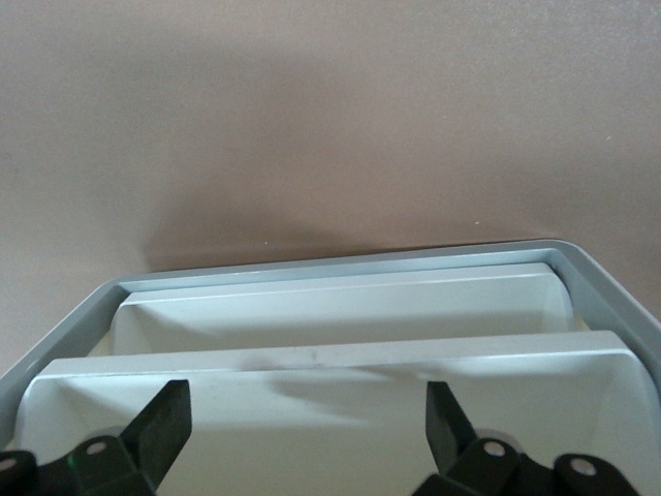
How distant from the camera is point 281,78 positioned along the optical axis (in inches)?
7.88

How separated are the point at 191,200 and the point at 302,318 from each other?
96 mm

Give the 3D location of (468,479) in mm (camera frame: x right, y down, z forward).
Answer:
(30, 50, 88)

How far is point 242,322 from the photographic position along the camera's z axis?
0.789 ft

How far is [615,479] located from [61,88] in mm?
285

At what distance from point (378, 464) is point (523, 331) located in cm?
10.5

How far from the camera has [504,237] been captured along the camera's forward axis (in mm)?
227

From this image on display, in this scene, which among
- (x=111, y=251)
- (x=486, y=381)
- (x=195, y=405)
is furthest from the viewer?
(x=111, y=251)

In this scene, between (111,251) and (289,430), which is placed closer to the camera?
(289,430)

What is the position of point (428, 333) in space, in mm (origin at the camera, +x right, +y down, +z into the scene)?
(54, 46, 228)

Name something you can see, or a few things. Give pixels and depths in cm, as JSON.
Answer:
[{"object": "drawer", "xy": [342, 355], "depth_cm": 16.1}]

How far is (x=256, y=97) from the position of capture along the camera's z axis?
206mm

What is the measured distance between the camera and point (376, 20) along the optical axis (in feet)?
0.601

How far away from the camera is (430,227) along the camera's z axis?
229mm

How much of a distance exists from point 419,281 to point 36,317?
0.287m

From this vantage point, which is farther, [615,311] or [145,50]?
[145,50]

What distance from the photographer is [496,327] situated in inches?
8.66

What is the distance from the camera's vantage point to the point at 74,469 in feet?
0.316
